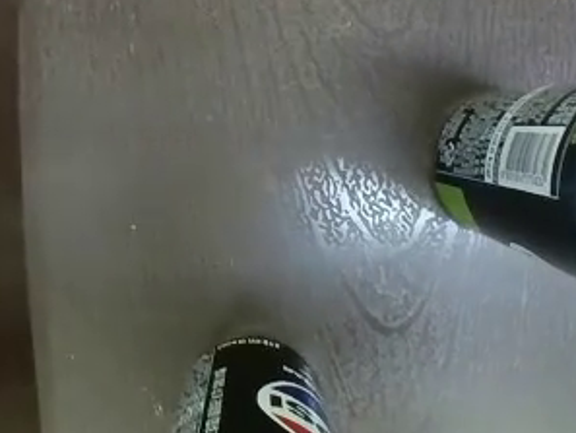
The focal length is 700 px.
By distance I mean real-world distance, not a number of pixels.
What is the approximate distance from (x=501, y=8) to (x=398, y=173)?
2.86 inches

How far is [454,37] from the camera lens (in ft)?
0.796

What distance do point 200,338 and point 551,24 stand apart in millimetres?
176

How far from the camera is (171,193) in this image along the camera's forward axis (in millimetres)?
242

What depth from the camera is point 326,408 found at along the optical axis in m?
0.259

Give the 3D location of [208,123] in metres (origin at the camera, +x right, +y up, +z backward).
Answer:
(-0.027, 0.032, -0.239)

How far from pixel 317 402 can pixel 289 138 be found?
0.297 ft

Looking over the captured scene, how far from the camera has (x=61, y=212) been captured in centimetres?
23.9

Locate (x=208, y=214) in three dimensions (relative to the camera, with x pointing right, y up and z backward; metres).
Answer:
(-0.028, 0.001, -0.244)

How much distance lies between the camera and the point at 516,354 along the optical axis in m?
0.262

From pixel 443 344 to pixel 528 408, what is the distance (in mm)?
49

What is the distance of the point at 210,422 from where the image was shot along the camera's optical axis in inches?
6.91

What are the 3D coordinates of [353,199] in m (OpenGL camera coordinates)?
(0.023, 0.006, -0.247)

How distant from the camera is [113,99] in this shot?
0.773 feet

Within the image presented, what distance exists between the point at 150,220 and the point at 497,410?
15.5 cm

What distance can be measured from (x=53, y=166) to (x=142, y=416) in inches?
3.89

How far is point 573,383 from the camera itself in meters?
0.267

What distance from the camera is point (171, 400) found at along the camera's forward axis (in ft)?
0.829
